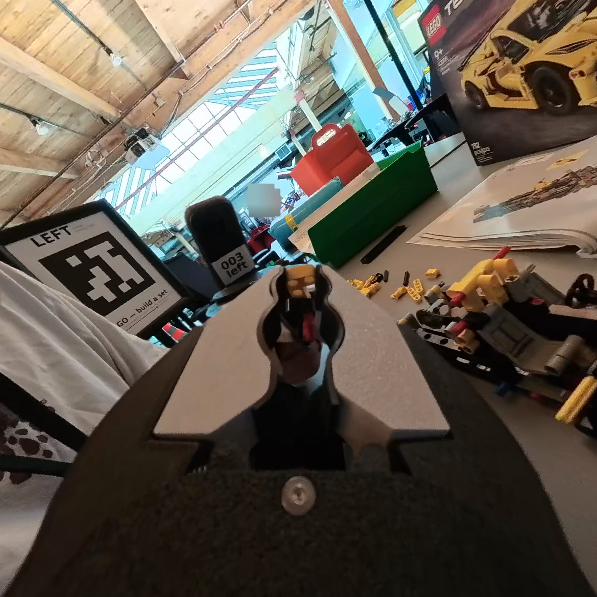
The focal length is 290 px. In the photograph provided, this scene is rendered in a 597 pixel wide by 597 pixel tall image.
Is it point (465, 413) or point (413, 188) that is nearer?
point (465, 413)

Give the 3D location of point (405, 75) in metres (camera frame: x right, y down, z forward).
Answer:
(0.928, -1.919, 2.437)

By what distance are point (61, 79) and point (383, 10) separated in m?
4.97

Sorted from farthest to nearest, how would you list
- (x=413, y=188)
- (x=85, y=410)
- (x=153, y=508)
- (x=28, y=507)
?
1. (x=413, y=188)
2. (x=85, y=410)
3. (x=28, y=507)
4. (x=153, y=508)

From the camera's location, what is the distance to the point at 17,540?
0.593ft

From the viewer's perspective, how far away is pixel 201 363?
0.08 m

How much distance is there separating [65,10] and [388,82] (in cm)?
432.4

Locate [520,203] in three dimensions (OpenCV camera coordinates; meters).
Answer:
(0.259, -0.110, 0.327)

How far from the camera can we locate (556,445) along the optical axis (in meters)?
0.14

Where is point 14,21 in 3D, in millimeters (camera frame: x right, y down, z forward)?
(-2494, -2444, 2575)

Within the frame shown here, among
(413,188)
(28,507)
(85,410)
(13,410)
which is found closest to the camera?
(28,507)

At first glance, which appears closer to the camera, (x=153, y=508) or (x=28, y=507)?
(x=153, y=508)

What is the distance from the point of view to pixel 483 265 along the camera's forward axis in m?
0.18

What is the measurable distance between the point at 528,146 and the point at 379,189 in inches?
8.97

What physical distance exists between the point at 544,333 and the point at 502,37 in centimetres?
42.7

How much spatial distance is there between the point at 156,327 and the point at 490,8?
0.78 m

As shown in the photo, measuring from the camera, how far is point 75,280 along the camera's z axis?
584 millimetres

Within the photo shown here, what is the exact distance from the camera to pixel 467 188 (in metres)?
0.49

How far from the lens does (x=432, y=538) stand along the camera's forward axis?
0.144 ft

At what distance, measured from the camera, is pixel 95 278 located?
610 millimetres

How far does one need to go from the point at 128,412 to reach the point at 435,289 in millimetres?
265

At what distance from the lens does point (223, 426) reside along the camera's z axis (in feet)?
0.21
